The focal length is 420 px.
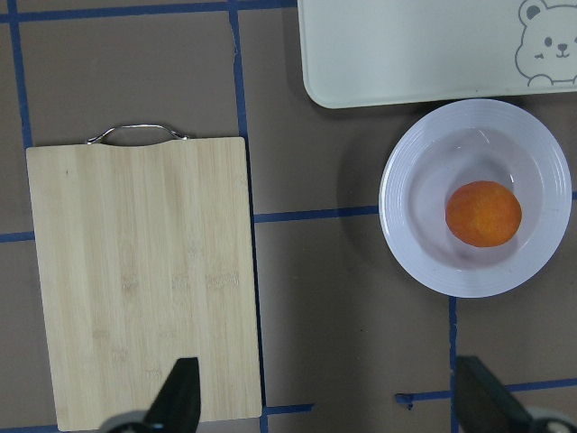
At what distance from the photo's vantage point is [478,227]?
0.437m

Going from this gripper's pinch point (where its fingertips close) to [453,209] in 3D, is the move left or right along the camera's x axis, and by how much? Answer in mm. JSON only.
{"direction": "right", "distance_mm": 169}

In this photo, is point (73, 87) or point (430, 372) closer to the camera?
point (73, 87)

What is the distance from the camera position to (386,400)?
523mm

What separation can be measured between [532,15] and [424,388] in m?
0.464

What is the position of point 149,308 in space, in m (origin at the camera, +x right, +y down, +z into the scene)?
(-0.163, 0.104, 0.482)

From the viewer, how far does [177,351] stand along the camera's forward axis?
49.1 centimetres

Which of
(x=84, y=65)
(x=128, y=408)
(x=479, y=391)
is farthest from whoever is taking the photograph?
(x=128, y=408)

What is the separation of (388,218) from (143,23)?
1.144 ft

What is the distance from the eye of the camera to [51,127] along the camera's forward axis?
1.545ft

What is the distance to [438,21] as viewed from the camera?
1.565 feet

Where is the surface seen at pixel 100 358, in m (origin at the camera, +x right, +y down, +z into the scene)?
(-0.222, 0.164, 0.487)

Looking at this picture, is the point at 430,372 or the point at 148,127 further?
the point at 430,372

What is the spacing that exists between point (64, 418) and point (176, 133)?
1.190 feet

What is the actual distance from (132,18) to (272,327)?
0.388m

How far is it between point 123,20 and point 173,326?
350 mm

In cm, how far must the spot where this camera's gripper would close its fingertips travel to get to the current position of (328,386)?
39.0

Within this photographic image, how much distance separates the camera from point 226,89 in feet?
1.561

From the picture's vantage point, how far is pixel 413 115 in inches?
19.28

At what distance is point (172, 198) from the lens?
0.471m

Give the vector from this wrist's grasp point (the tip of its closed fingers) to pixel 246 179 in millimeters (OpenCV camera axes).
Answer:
(-63, -101, 315)

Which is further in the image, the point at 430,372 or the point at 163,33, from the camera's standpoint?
the point at 430,372

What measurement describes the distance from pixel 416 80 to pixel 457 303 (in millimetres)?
273

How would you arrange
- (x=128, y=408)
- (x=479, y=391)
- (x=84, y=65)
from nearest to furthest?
(x=479, y=391), (x=84, y=65), (x=128, y=408)

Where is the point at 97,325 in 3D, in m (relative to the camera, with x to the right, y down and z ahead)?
(-0.223, 0.123, 0.482)

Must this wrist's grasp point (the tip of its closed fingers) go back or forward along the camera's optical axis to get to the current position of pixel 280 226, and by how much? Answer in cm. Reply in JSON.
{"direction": "forward", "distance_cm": 33.5}

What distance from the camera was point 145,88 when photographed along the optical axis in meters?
0.472
